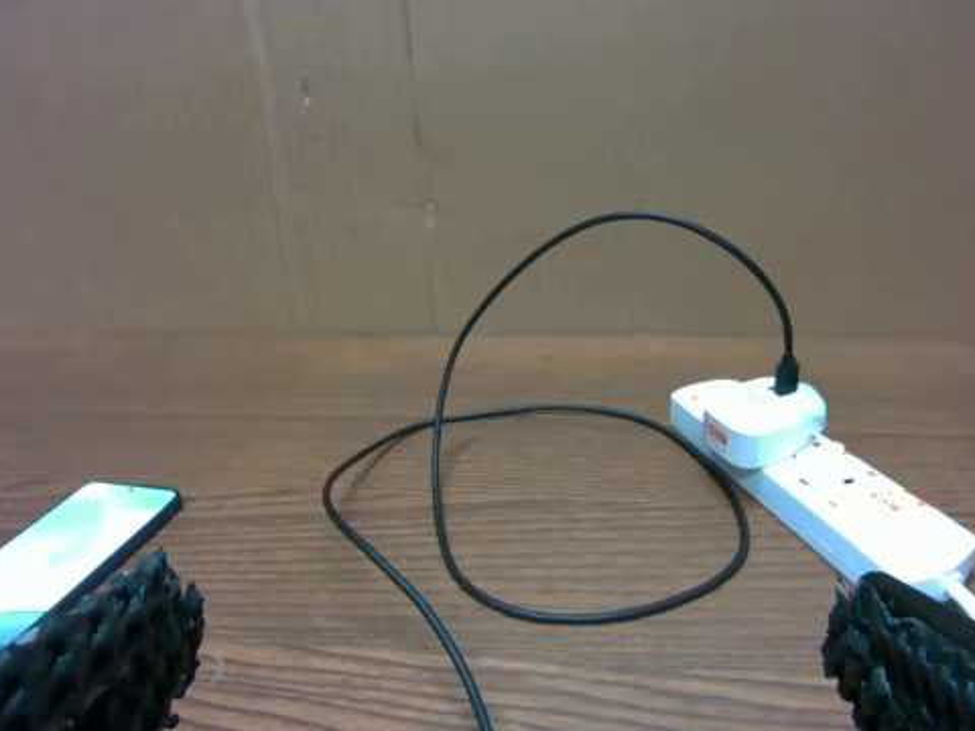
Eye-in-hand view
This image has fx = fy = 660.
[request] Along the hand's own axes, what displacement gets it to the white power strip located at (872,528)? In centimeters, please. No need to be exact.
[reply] right: 17 cm / down: 14 cm / forward: 20 cm
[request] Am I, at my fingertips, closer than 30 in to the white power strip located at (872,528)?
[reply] yes
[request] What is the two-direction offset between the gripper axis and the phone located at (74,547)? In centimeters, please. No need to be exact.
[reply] left: 26 cm / down: 18 cm
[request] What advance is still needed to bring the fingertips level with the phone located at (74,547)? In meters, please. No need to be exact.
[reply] 0.22 m
